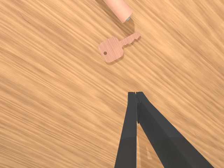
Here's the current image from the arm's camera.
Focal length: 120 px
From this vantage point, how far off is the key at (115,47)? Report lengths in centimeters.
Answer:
14 cm
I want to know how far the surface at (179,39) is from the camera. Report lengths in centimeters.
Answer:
14 cm
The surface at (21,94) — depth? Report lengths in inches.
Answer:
7 in
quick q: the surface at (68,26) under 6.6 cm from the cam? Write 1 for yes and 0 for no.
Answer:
0
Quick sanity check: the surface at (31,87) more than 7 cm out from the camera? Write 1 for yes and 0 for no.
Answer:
1
